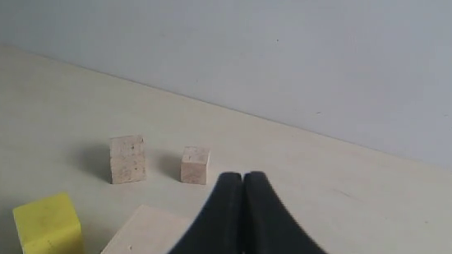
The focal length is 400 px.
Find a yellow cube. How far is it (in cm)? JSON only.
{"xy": [48, 224], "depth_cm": 45.8}
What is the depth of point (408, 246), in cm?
54.6
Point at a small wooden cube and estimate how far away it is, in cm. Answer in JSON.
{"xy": [126, 150], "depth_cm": 60.5}
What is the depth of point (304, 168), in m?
0.67
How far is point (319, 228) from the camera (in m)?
0.56
